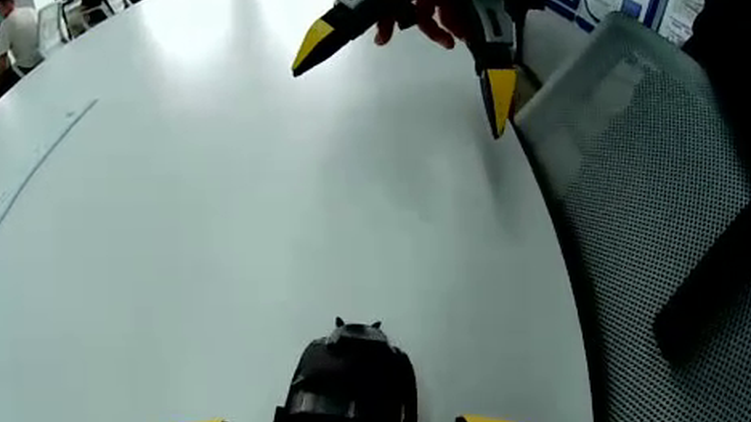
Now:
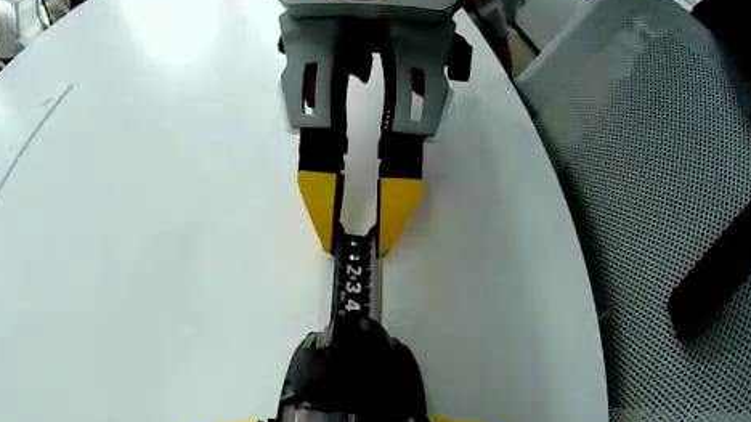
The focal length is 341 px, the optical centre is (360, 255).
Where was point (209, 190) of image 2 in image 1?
[226, 207]
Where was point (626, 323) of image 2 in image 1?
[614, 344]
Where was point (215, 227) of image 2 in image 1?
[230, 240]
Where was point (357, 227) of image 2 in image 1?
moved
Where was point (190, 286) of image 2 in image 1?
[203, 292]
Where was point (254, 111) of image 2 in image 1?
[270, 137]
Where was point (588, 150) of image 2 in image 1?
[583, 179]
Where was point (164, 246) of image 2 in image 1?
[181, 255]
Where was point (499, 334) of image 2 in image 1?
[487, 349]
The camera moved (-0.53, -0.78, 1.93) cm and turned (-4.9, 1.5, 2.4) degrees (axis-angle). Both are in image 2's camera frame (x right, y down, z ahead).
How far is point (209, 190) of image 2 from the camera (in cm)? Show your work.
Match in image 1: (226, 207)
Lens distortion: too large to triangulate
Estimated depth ≈ 22.2 cm
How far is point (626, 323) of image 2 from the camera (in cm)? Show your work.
Match in image 1: (614, 344)
Lens distortion: too large to triangulate
Estimated depth ≈ 18.8 cm
